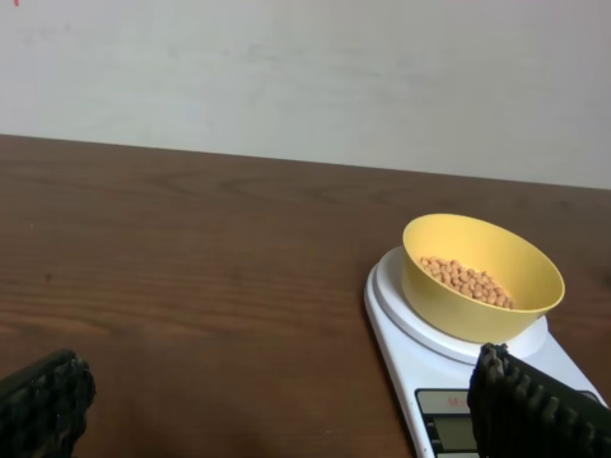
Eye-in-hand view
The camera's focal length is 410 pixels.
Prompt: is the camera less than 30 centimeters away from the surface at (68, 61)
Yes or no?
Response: No

